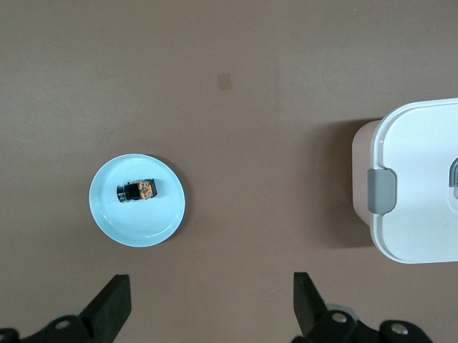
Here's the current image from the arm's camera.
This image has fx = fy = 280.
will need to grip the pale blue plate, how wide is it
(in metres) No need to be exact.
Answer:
I'd put it at 0.19 m.
